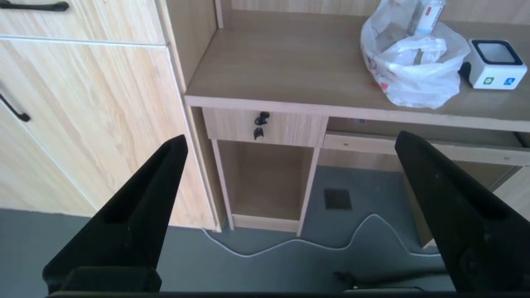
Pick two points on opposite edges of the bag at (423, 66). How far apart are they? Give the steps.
Physical span ≈ 25.4 cm
Endpoints: (365, 22), (457, 92)
Span in pixels = sqrt((457 - 365)^2 + (92 - 22)^2) = 116 px
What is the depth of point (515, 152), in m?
0.62
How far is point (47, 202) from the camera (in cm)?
96.3
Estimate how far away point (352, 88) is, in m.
0.60
